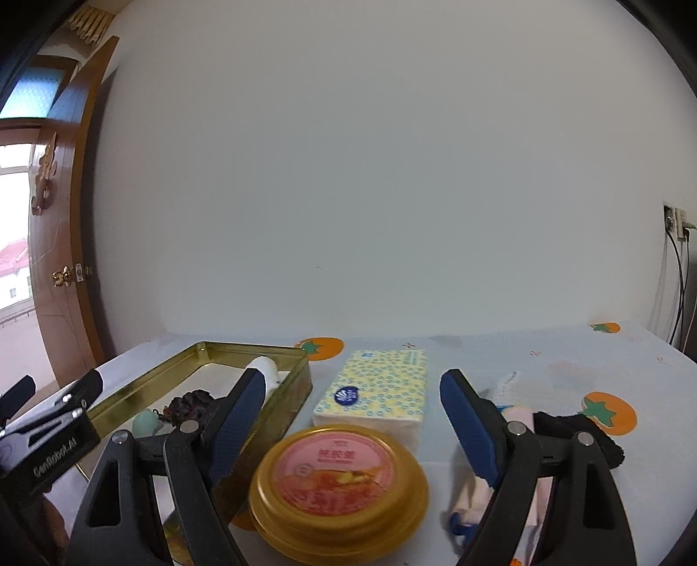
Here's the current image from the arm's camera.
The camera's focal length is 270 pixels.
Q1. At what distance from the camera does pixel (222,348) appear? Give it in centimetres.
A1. Approx. 37.1 centimetres.

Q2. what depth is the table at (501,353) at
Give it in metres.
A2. Approx. 0.372 metres.

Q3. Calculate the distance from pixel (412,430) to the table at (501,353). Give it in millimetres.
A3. Approx. 266 millimetres.

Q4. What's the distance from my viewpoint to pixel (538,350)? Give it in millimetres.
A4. Approx. 354 millimetres.

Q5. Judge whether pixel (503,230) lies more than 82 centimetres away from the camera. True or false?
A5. False.

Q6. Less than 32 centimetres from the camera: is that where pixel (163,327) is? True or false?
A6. False.

